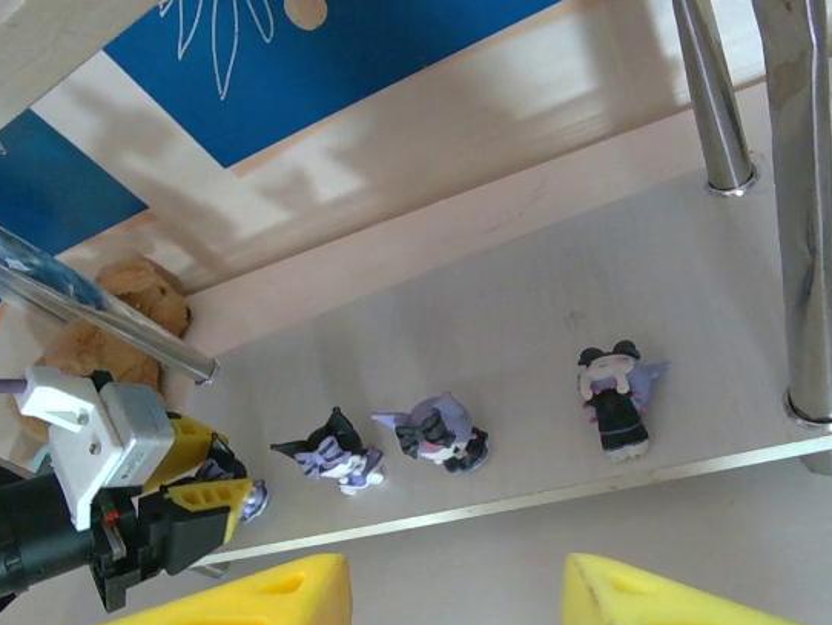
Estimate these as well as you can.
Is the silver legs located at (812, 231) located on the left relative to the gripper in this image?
No.
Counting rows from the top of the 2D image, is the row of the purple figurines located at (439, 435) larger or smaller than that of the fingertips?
Smaller.
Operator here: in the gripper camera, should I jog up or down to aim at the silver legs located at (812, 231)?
Up.
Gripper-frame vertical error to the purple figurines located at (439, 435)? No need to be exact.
Down: 10 centimetres.
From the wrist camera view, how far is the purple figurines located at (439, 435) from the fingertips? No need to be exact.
23 centimetres.
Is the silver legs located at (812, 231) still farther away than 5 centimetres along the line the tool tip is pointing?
Yes.
